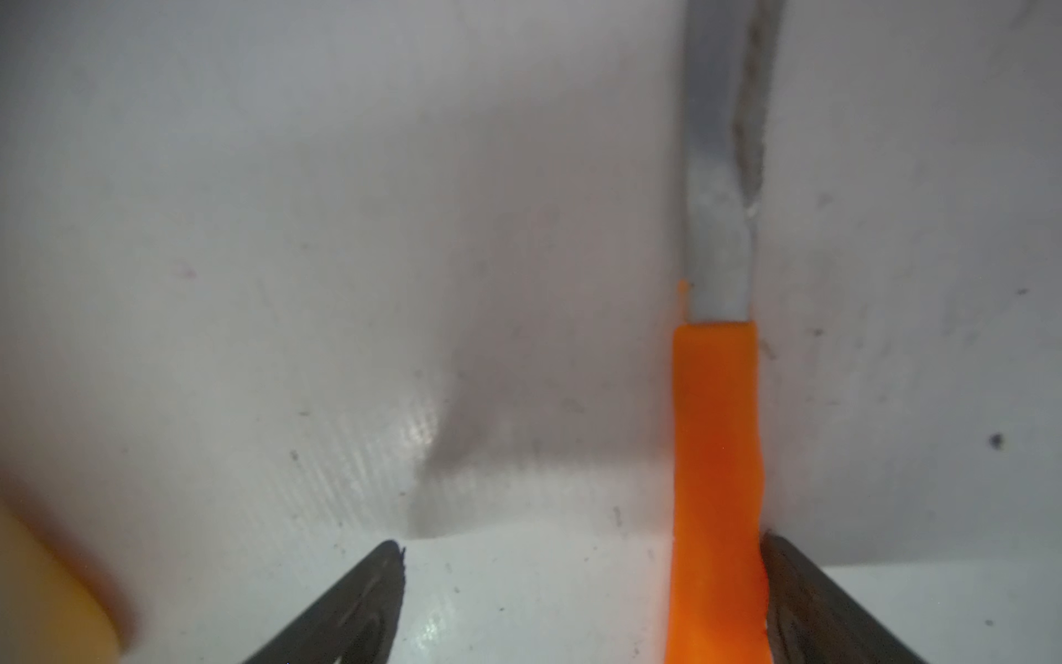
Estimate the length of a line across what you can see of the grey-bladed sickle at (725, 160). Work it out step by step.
Physical span ≈ 1.2 cm
Edge pixels: (686, 159), (762, 162)
Span in the image = √((762 − 686)² + (162 − 159)²) = 76 px
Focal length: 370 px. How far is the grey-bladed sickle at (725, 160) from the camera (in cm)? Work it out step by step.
Distance = focal length × physical span / span in the image = 370 × 1.2 / 76 = 5.8 cm
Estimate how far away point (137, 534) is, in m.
0.10
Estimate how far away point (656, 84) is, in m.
0.06
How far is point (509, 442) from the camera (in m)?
0.08
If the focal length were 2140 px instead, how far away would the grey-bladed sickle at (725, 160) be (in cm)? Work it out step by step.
Distance = focal length × physical span / span in the image = 2140 × 1.2 / 76 = 33.8 cm
